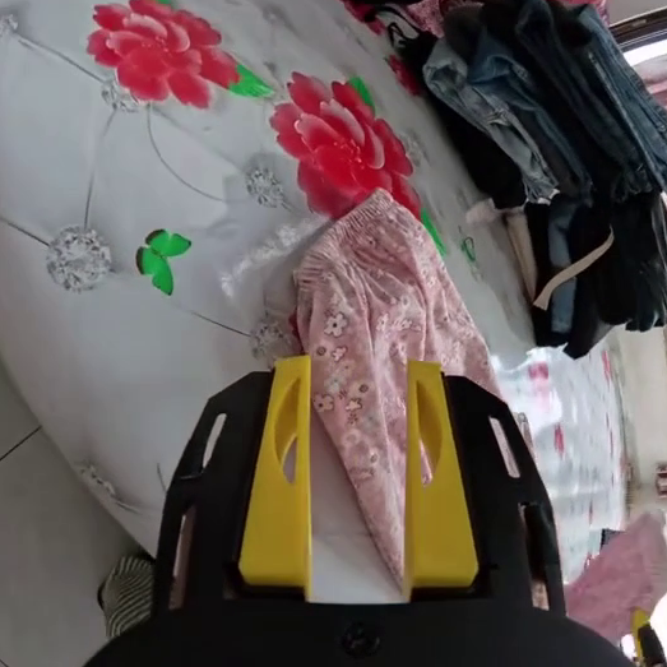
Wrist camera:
**Question:** Are the camera and point (231, 309) separated by more than 54 cm? Answer yes or no.
**Answer:** No

**Question:** How far does the camera sit from point (469, 179)? [centimeters]
**Answer:** 60.2

**Question:** What is the distance between the camera and point (506, 489)? [centimeters]
**Answer:** 7.0

